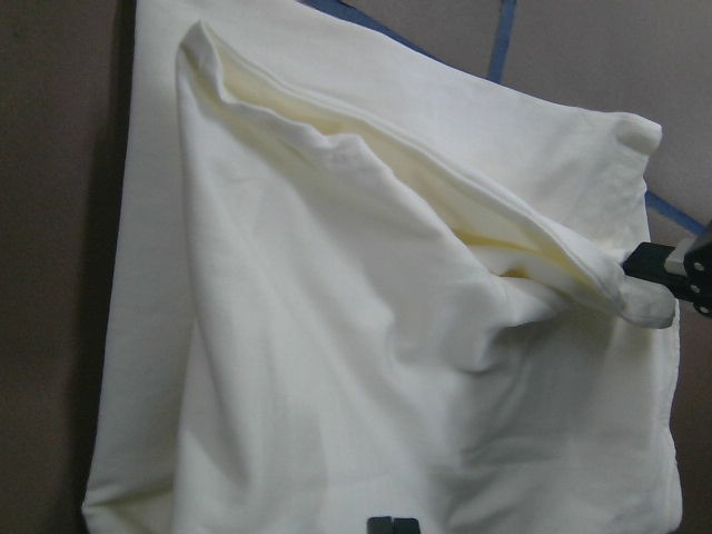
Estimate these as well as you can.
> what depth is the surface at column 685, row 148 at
About 38.1cm.
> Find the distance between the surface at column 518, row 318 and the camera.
About 24.1cm.
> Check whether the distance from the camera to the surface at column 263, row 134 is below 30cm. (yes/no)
Yes.
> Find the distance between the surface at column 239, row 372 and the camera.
About 18.3cm.
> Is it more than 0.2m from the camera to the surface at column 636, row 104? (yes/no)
Yes.
